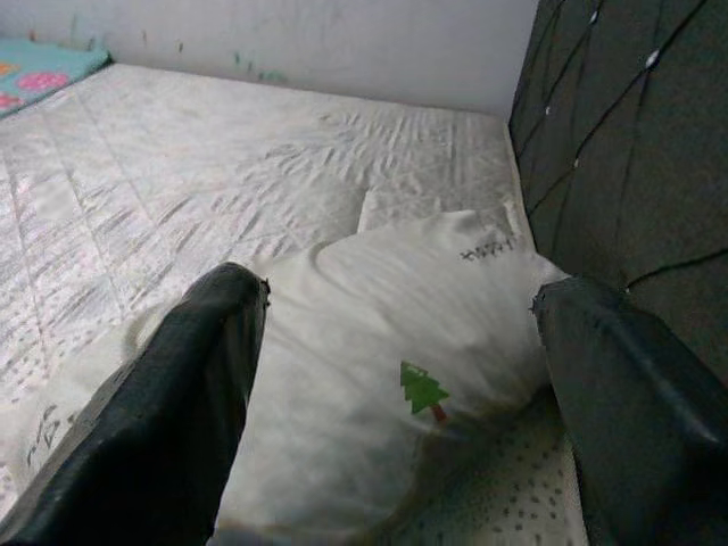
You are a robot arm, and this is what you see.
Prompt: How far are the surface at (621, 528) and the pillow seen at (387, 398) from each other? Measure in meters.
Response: 0.315m.

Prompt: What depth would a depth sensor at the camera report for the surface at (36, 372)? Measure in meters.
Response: 0.553m.

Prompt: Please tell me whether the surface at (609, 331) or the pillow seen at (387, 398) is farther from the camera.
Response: The pillow seen at (387, 398).

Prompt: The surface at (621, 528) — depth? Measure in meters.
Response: 0.073m.

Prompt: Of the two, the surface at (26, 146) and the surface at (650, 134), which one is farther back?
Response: The surface at (26, 146).

